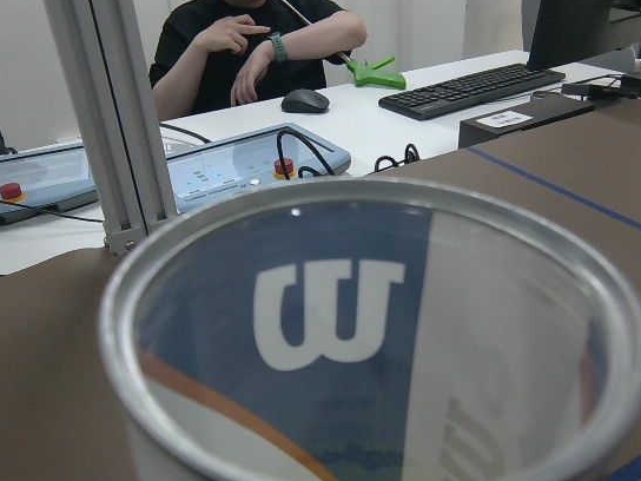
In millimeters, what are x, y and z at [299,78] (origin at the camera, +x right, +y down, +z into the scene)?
(-54, -420, 1420)

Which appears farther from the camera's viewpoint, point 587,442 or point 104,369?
point 104,369

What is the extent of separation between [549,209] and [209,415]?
466 mm

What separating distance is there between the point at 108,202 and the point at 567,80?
1.14 metres

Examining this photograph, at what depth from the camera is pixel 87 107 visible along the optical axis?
1.434 ft

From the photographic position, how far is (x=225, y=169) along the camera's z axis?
2.807ft

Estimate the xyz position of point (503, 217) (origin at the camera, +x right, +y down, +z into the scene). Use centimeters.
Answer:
(6.6, -0.8, 19.6)

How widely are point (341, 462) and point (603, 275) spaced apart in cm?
10.1

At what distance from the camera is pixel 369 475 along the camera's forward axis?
0.16m

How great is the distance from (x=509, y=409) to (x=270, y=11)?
1.48 meters

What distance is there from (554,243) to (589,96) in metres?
0.98

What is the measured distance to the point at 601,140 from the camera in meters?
0.68

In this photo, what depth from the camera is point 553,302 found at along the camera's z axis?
0.17 metres

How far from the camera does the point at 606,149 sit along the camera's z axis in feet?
2.15

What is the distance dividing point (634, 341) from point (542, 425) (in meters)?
0.04

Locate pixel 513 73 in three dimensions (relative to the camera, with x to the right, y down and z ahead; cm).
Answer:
(45.2, -39.1, 128.6)

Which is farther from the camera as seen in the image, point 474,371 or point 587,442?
point 474,371

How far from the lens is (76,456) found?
0.32 m

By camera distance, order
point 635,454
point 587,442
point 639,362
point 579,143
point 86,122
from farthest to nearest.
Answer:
point 579,143
point 86,122
point 635,454
point 639,362
point 587,442

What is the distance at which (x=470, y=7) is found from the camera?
7.097 ft

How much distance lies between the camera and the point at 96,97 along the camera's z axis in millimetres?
437

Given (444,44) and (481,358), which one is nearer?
(481,358)

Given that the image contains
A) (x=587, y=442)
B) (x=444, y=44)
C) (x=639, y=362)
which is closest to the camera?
(x=587, y=442)
